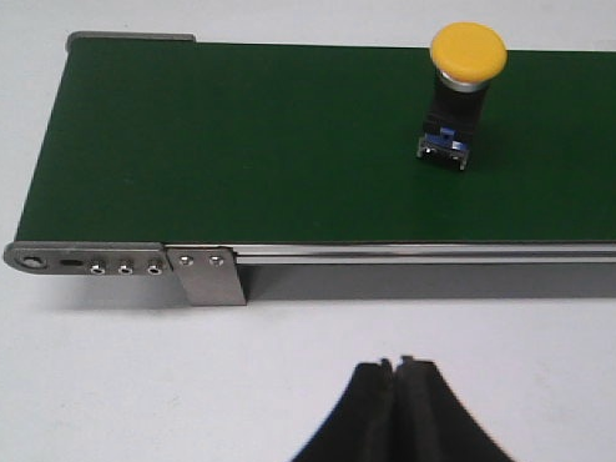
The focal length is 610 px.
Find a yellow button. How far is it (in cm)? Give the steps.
Location: (469, 51)
Edges: (430, 53), (505, 53)
Size in the image = 505 - 430 = 75 px
Actual size ≈ 3.7 cm
Distance from the camera = focal length · actual size / size in the image = 610 · 3.7 / 75 = 30.1 cm
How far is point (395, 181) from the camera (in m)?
0.354
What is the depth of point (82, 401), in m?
0.345
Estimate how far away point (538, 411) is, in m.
0.362
